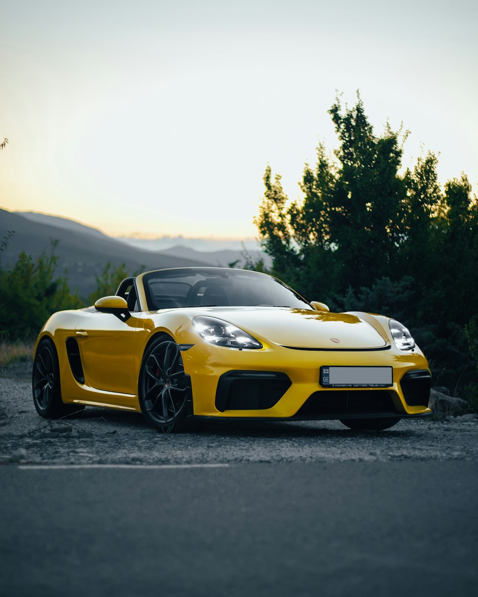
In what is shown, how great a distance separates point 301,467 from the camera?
4492 millimetres

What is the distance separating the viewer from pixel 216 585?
2521 millimetres

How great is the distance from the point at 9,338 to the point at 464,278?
12.8 meters

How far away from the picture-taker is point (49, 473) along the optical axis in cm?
426

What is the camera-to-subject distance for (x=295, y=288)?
51.5ft

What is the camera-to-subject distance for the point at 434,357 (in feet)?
45.9

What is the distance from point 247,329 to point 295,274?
11021 millimetres

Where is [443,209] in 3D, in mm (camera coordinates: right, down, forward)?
(4095, -1773, 15938)

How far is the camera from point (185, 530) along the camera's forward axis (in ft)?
10.3

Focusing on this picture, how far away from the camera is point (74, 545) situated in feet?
9.63

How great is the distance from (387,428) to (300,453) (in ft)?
7.09

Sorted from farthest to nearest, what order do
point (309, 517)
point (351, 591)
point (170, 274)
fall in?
point (170, 274) > point (309, 517) > point (351, 591)

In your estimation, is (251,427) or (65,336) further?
(65,336)

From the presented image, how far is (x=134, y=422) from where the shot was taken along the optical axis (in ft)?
23.5

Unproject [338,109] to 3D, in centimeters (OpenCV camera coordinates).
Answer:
(220, -421, 1769)

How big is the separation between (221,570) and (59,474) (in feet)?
5.89

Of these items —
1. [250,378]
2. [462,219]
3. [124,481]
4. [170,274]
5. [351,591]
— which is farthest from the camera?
[462,219]

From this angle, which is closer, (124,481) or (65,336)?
(124,481)

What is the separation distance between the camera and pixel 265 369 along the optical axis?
5652 mm

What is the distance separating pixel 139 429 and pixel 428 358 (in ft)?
27.0

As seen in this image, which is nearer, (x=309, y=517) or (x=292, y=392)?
(x=309, y=517)

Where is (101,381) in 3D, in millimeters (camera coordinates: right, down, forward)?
(-1235, 747, 7141)

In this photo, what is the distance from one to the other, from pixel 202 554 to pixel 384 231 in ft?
42.6
